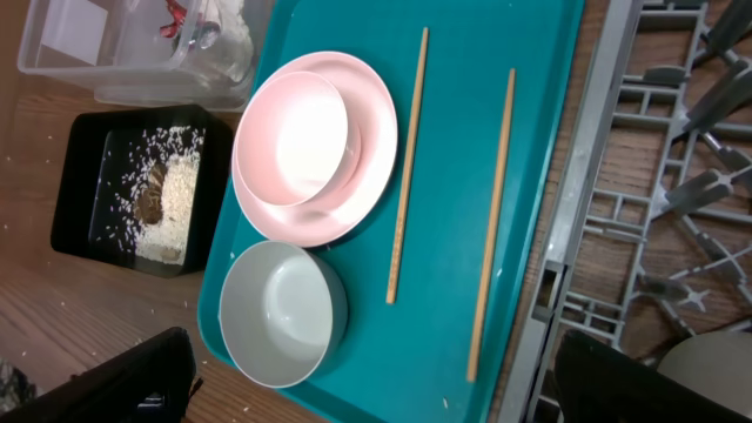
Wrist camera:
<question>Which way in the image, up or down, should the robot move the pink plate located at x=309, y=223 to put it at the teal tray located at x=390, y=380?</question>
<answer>Down</answer>
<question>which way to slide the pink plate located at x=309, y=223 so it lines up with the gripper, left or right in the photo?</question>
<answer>Right</answer>
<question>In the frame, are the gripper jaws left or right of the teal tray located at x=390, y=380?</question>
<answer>Left</answer>
